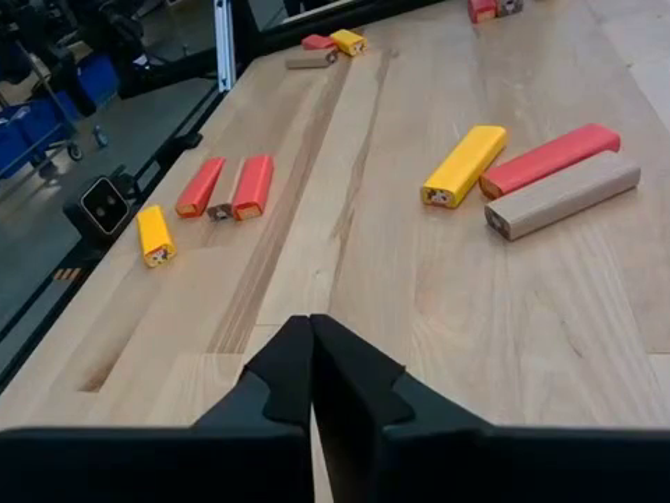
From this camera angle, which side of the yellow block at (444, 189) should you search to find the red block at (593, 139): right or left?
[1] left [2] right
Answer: 2
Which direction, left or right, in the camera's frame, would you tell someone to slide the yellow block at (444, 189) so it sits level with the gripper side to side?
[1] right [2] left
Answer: 2
